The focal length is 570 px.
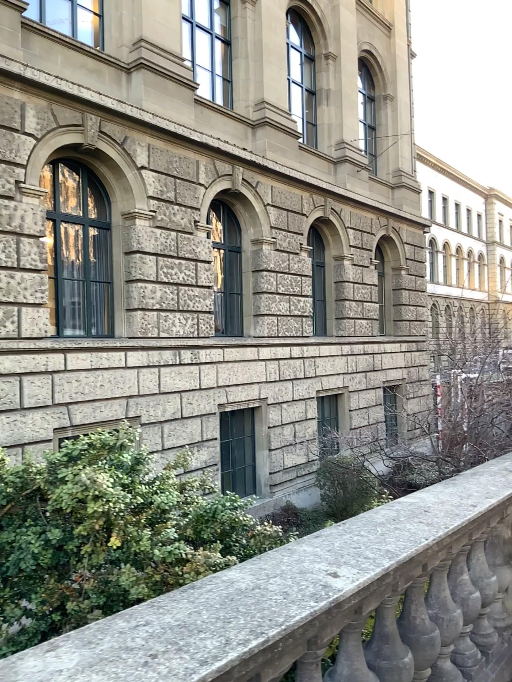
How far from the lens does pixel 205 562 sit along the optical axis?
214 centimetres

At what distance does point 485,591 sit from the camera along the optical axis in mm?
2916

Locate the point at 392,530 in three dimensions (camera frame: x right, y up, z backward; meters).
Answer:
(0.47, -0.68, -1.96)

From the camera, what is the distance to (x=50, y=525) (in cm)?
240

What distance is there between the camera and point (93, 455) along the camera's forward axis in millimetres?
2420

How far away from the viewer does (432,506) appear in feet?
7.45

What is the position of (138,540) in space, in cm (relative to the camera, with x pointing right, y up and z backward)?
(-47, -84, -229)

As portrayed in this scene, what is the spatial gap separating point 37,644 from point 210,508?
1350 mm

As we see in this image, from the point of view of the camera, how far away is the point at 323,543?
5.97 ft

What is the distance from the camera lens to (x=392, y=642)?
2.06 meters

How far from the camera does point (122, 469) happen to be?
8.38 ft

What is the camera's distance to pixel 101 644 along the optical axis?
3.76ft

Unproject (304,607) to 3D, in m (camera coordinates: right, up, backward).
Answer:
(0.12, -0.66, -1.36)

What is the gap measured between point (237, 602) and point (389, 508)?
3.45 feet
